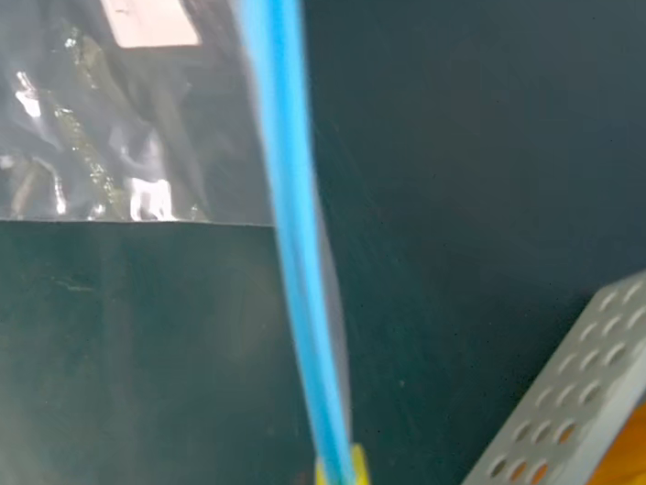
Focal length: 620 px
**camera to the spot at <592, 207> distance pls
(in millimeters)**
Around 282 mm.

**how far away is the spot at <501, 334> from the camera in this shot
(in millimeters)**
262 mm, roughly.

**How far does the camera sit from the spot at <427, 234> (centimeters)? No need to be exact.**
I'd estimate 27 cm.

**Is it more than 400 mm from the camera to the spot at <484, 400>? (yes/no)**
No

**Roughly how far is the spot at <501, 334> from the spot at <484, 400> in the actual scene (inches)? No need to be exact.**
The distance is about 1 in.

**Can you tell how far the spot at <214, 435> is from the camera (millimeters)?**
The depth is 237 mm.

